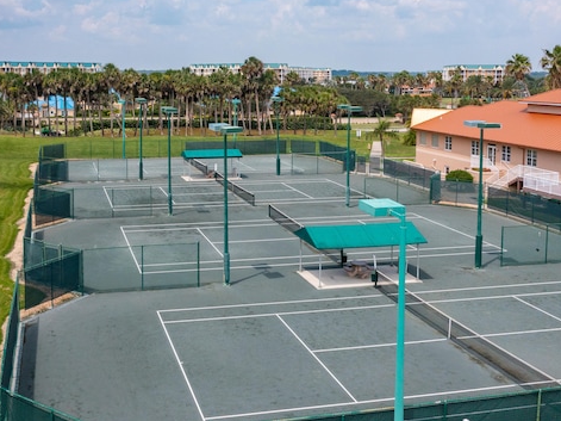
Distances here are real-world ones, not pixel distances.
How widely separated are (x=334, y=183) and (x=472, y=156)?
11787 mm

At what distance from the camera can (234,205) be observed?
5754 cm

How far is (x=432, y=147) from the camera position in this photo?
77.2 m

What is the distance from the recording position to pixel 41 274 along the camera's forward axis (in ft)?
107

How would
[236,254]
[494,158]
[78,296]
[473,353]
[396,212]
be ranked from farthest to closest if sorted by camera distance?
1. [494,158]
2. [236,254]
3. [78,296]
4. [473,353]
5. [396,212]

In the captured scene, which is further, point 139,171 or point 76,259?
point 139,171

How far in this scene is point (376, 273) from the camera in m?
35.5

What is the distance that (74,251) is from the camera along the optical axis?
116 ft

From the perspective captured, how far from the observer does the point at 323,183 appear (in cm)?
6951

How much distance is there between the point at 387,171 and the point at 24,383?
4991cm

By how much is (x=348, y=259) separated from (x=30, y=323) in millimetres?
15720

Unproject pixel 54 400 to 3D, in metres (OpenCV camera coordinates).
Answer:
(-6.17, 5.17, 23.63)

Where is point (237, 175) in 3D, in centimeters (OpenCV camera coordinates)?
(-364, -294, 7334)

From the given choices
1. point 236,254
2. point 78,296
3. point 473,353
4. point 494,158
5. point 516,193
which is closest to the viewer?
point 473,353

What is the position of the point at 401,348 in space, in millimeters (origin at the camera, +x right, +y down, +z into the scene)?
(2621, 2982, 18381)

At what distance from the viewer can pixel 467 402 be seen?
19.2 m

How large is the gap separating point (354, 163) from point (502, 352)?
48944 millimetres

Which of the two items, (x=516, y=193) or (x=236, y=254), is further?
(x=516, y=193)

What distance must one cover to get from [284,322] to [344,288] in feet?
17.7

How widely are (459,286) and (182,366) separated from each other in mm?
14433

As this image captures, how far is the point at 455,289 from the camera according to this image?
35641mm

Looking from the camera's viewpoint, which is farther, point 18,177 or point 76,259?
point 18,177

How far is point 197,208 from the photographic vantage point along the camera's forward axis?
56.0m
